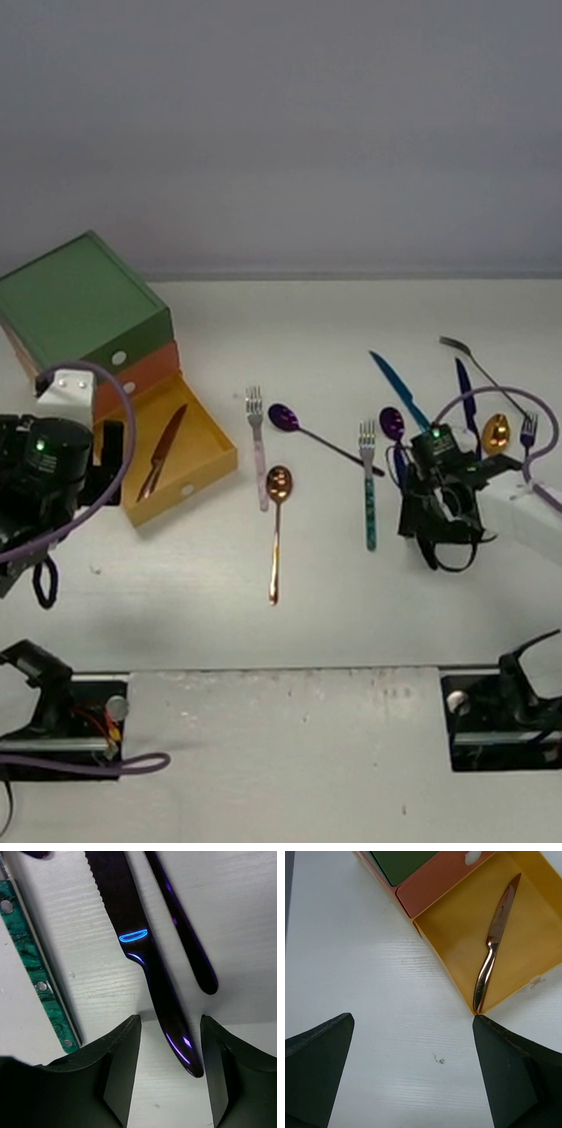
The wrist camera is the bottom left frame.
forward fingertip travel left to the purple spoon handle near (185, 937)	2 cm
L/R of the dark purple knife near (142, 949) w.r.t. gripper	left
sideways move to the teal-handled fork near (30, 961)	8 cm to the left
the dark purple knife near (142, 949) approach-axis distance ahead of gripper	2 cm
